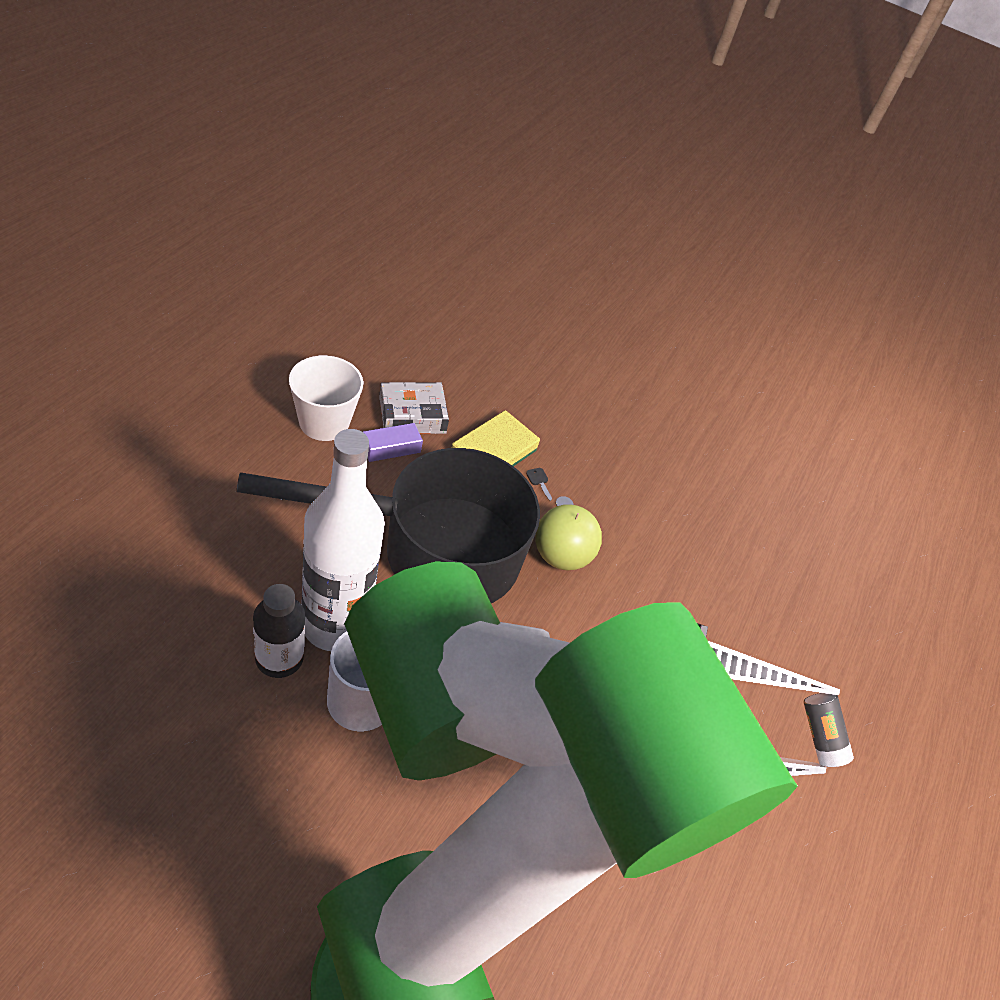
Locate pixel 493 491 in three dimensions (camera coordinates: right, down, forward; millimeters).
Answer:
(-8, -11, 1126)

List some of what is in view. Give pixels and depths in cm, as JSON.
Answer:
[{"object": "sponge", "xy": [501, 439], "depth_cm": 120.4}, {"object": "bottle", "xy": [279, 632], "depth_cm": 89.6}]

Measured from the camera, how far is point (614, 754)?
470 mm

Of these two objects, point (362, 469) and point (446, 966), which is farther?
point (362, 469)

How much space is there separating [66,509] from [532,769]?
0.731m

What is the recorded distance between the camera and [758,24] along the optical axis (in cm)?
230.1

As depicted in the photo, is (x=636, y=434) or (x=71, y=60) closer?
(x=636, y=434)

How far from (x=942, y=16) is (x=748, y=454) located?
5.026 ft

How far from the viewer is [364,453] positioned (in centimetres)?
78.5

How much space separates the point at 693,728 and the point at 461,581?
0.728 ft

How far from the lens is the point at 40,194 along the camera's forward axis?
1.378m

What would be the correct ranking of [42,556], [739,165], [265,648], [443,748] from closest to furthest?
1. [443,748]
2. [265,648]
3. [42,556]
4. [739,165]

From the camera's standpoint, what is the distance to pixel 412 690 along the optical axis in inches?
23.00

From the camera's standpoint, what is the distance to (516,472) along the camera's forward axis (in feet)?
3.542

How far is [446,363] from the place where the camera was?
131.1 centimetres

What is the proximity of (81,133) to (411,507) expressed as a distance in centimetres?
91.6

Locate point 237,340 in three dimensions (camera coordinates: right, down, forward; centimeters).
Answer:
(-36.4, -22.1, 126.2)

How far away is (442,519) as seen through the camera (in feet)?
3.703
